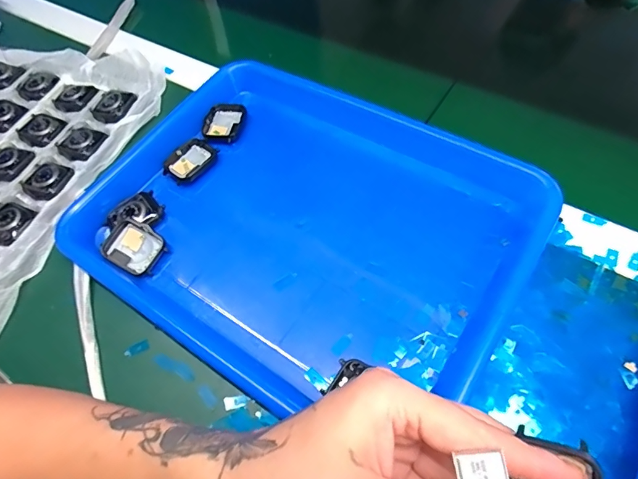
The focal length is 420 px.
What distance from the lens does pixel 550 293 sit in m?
0.295

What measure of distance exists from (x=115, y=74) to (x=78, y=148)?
0.098 meters

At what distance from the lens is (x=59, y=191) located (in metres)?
0.378

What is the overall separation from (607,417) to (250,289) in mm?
248

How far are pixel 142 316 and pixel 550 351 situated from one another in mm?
294

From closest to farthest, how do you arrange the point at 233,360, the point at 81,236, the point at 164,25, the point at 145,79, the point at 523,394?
the point at 523,394, the point at 233,360, the point at 81,236, the point at 145,79, the point at 164,25

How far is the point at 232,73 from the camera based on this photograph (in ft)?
1.348

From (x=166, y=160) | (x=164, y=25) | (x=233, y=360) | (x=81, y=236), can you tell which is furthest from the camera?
(x=164, y=25)

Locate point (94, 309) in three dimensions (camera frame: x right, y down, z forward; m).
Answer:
(-0.176, 0.055, 0.327)

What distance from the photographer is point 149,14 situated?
0.816 metres

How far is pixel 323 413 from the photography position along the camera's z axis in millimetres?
182

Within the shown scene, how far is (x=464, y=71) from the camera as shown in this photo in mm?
1582

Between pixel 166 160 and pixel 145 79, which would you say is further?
pixel 145 79

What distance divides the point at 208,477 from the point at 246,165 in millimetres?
261

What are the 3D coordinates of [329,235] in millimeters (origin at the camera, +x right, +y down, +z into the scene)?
(9, -3, 335)

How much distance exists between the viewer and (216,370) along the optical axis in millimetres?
292

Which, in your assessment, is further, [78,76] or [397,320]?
[78,76]

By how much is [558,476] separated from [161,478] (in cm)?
16.9

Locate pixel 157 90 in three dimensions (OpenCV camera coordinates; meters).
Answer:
(-0.169, -0.156, 0.435)

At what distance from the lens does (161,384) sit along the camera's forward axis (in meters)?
0.297

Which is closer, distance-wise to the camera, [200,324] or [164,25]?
[200,324]

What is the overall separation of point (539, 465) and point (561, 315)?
0.152 m

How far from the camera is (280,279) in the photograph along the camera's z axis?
320mm
